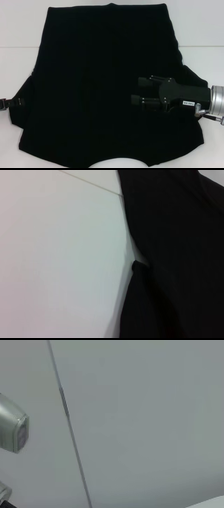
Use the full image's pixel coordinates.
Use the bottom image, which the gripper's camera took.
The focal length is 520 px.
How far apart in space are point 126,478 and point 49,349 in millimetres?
236

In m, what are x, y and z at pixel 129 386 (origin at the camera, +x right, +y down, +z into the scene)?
(0.028, -0.059, 0.825)

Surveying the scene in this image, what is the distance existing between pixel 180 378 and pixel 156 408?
61mm

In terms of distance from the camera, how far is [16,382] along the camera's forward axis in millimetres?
777

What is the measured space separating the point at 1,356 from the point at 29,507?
0.232 metres

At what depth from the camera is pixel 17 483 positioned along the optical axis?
0.794m

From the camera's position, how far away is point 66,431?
80.7cm

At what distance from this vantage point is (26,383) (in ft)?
2.562

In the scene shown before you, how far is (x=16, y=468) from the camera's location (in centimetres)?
79.1

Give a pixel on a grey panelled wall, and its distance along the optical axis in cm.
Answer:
(180, 349), 83.9 cm

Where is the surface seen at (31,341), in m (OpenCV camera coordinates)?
(-0.118, -0.122, 0.774)

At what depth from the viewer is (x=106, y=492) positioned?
0.835 m

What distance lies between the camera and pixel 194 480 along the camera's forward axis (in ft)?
2.875

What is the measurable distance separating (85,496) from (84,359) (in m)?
0.215

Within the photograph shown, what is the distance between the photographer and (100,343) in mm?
803
